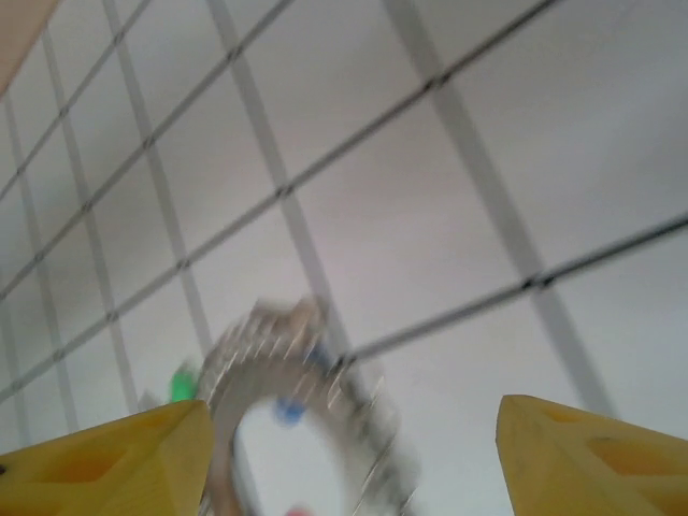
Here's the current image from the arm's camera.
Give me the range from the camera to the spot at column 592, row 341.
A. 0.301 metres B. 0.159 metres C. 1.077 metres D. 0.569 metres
B
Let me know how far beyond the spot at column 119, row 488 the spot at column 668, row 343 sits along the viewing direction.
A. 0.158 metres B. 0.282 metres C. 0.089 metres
C
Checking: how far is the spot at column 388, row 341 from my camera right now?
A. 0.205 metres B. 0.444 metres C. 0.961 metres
A
